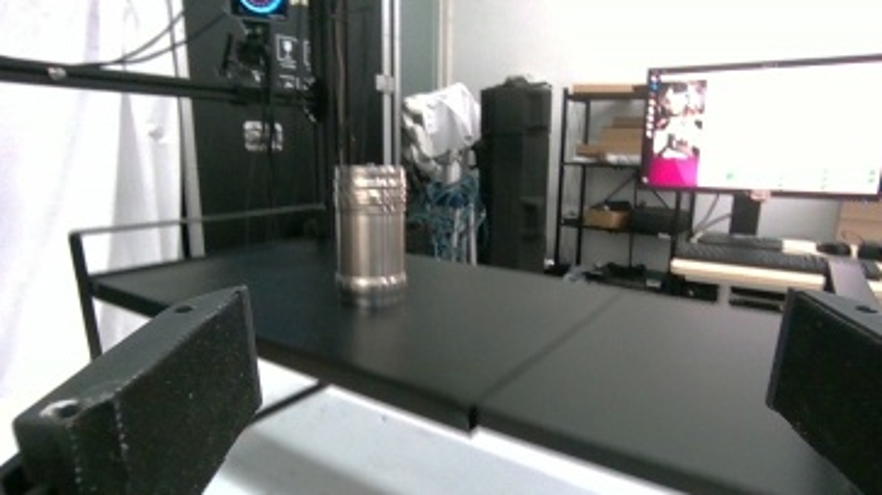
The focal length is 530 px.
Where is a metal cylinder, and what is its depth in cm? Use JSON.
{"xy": [368, 183], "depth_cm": 28.9}
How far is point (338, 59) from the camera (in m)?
1.328
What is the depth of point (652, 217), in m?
2.903
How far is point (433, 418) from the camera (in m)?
0.204
